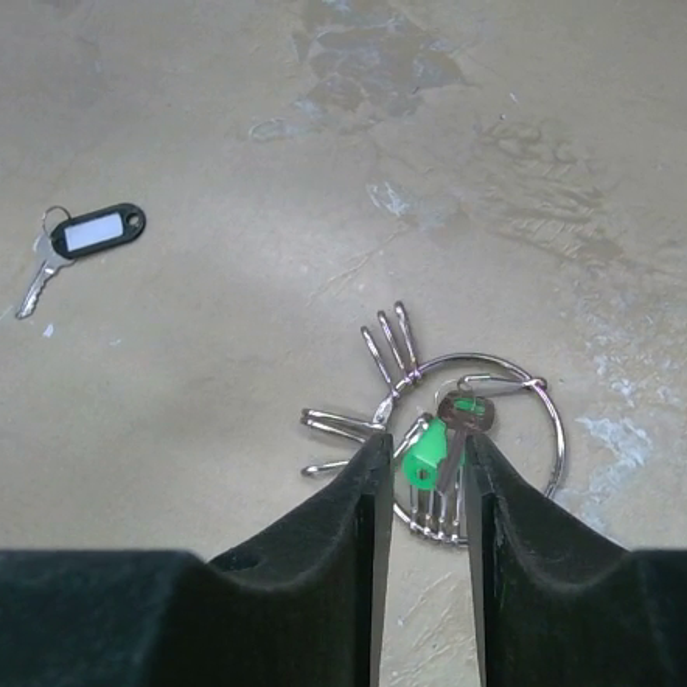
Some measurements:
the silver key seen at <52, 263> range from camera: 31.2 cm
the silver key seen at <52, 263> lateral side: Left
